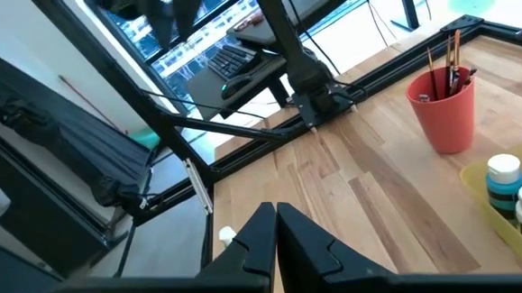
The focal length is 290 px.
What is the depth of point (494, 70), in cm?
54.6
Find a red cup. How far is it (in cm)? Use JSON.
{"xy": [444, 114], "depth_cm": 41.2}
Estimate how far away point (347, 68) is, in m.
0.85
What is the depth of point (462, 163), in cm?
45.1
